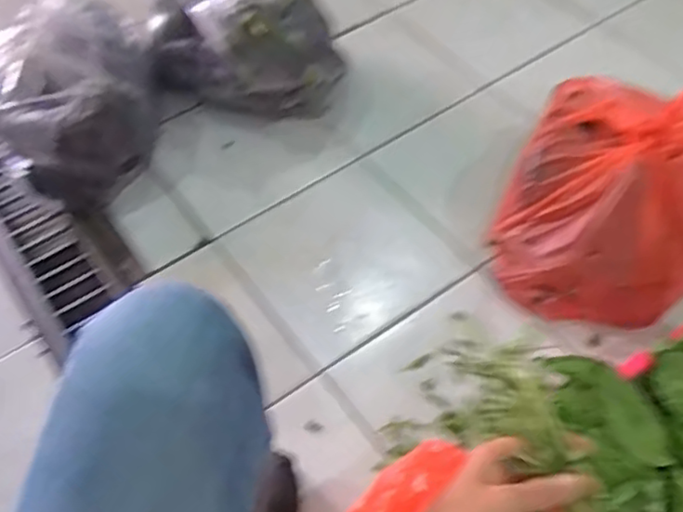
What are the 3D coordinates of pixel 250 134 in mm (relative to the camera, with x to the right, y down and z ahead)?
(-164, -215, 1189)

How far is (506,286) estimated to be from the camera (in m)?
0.951

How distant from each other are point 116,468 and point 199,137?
0.871 metres

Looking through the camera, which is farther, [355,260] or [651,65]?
[651,65]

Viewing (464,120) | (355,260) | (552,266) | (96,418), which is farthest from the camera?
(464,120)

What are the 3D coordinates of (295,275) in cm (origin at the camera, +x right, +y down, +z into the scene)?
(-7.4, 3.2, 103.9)

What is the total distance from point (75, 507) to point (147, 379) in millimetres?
84

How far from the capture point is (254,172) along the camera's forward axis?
3.783 ft

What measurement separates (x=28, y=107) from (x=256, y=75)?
36.4 centimetres

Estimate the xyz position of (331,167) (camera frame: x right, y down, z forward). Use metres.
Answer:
(-0.019, -0.153, 1.166)

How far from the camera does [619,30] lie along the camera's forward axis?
1.402m

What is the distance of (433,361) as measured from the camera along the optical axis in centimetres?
92.2

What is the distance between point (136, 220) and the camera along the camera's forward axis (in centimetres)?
107.3

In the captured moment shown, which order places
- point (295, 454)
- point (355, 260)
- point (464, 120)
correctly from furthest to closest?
1. point (464, 120)
2. point (355, 260)
3. point (295, 454)

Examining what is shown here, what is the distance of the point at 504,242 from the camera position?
94.8 cm

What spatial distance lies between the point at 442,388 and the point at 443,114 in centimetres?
55.9

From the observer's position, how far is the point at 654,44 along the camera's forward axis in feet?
4.474

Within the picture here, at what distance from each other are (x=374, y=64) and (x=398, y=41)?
8.2 cm

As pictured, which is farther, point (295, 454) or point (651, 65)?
point (651, 65)

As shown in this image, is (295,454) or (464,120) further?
(464,120)

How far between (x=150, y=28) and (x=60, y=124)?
11.72 inches

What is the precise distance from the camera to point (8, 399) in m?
0.948

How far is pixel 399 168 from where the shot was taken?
1157mm
